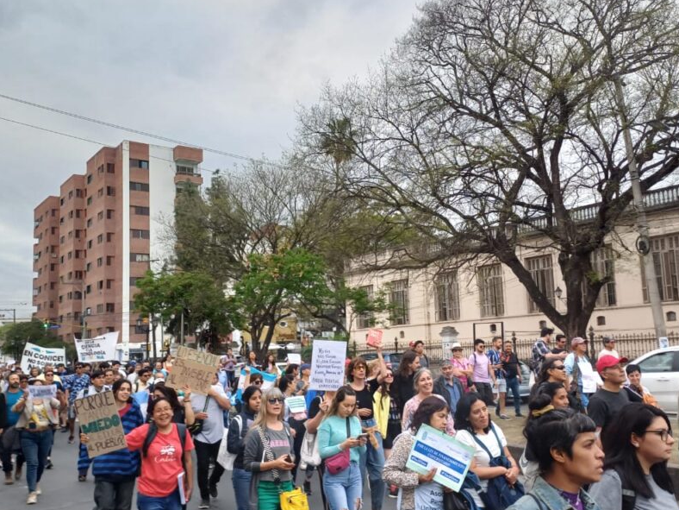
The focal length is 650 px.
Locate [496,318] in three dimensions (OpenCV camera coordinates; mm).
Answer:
(9957, 4040, 41001)

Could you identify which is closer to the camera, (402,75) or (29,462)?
(29,462)

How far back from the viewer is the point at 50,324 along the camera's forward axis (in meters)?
75.4

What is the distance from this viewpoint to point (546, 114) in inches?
756

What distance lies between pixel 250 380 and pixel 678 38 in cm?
1468

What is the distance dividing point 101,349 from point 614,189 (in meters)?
18.0

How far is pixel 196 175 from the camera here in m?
74.9

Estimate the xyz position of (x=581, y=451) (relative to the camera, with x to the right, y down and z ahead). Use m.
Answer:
(1.12, 0.91, 2.98)

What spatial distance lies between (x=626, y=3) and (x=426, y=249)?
9.71 meters

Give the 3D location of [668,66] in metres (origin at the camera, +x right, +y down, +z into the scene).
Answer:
(8.79, -5.02, 17.43)

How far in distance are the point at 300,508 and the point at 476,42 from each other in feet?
58.8

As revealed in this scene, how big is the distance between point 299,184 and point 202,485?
2776 cm

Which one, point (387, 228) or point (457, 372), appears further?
point (387, 228)

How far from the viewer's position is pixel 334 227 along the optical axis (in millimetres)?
28687

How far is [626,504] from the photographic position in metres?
3.26

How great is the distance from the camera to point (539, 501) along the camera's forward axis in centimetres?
282

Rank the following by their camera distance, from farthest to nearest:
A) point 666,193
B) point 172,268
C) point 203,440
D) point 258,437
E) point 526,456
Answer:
point 172,268 > point 666,193 > point 203,440 > point 258,437 > point 526,456

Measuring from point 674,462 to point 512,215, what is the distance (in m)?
12.0

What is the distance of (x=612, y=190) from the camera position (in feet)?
66.7

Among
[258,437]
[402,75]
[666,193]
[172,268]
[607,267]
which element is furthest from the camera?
[172,268]

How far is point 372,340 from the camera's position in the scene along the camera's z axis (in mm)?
11026

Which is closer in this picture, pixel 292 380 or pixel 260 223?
pixel 292 380

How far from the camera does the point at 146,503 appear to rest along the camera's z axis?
222 inches
